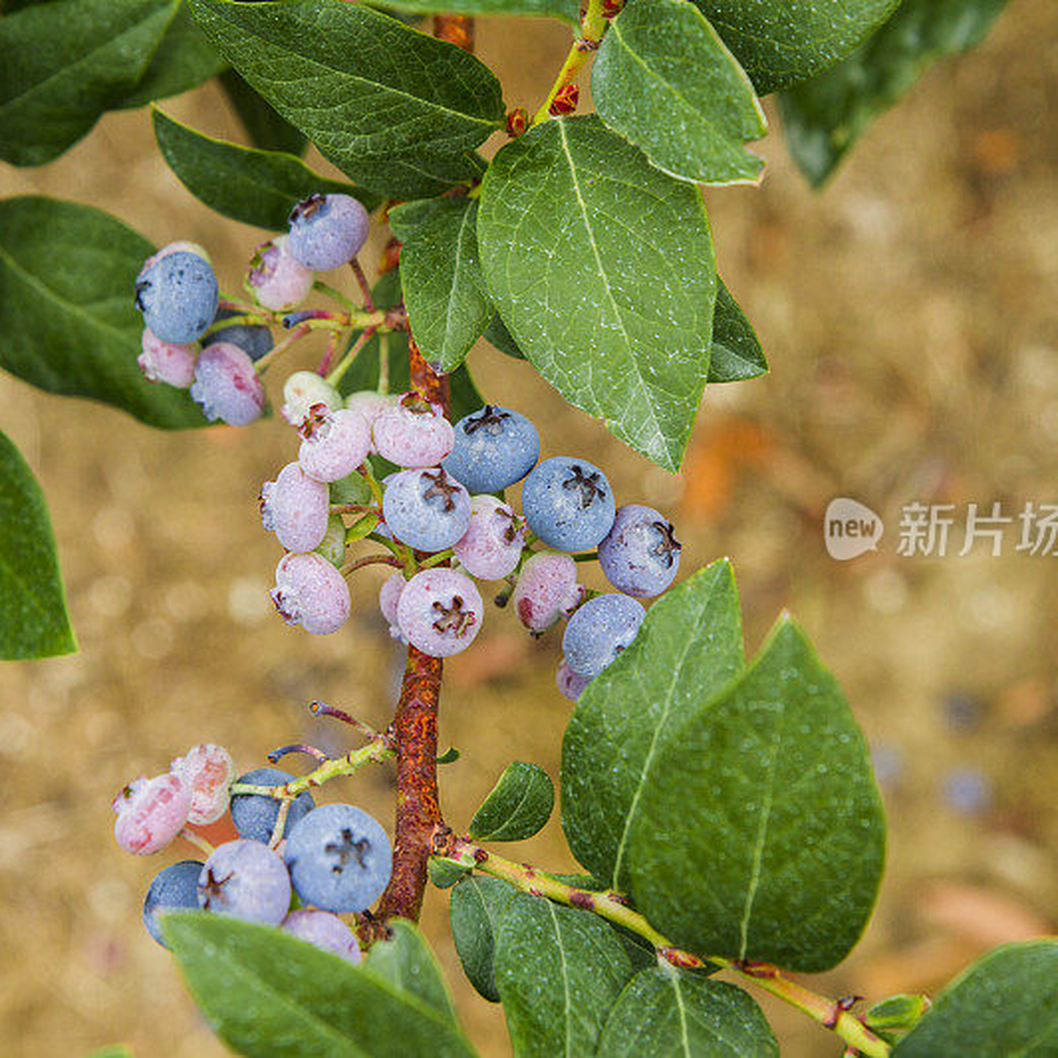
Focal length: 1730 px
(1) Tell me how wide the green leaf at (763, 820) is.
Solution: 3.3 cm
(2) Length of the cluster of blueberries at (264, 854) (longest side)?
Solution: 4.0 cm
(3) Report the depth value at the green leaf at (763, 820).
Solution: 23.3 cm
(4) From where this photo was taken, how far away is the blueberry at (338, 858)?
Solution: 24.0 cm
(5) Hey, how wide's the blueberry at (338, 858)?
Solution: 1.5 cm
